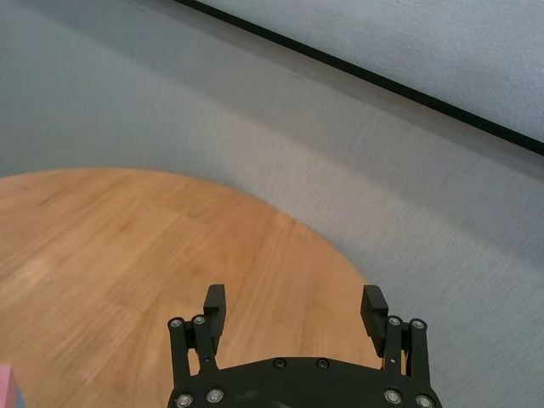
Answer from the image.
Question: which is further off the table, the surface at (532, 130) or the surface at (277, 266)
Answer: The surface at (532, 130).

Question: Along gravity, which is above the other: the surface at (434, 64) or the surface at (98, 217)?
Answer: The surface at (434, 64).

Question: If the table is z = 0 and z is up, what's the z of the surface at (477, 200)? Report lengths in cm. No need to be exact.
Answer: 16 centimeters.

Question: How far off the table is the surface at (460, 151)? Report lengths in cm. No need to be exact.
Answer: 20 centimeters.

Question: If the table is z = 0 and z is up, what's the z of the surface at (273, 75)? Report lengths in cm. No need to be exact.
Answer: 19 centimeters.

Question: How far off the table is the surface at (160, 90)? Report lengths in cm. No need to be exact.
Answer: 9 centimeters.

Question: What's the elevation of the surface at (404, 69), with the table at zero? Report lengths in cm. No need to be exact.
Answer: 27 centimeters.

